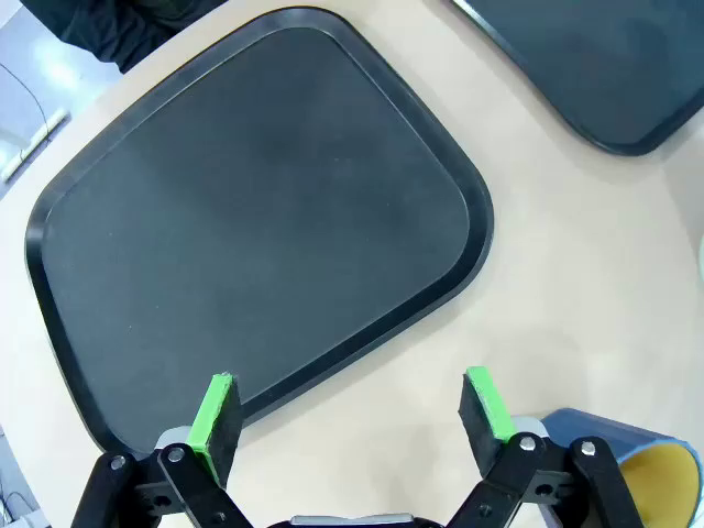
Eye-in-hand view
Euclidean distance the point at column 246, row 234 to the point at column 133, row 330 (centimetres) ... 11
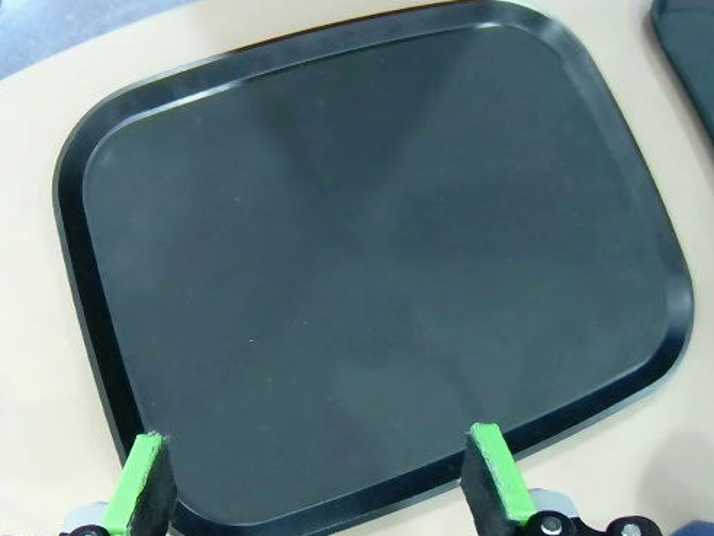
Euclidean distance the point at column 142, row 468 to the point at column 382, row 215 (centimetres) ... 20
